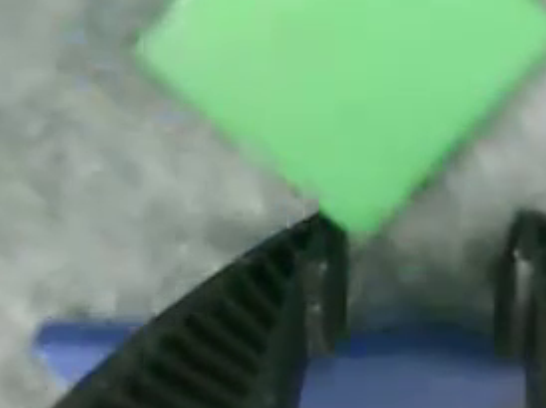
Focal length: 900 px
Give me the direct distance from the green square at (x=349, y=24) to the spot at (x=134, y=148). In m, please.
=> Estimated: 0.032 meters.
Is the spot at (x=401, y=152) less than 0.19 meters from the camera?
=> Yes.
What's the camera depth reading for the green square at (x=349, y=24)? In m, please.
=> The green square at (x=349, y=24) sits about 0.095 meters away.
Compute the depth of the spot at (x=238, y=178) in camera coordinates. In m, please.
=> That's 0.113 meters.
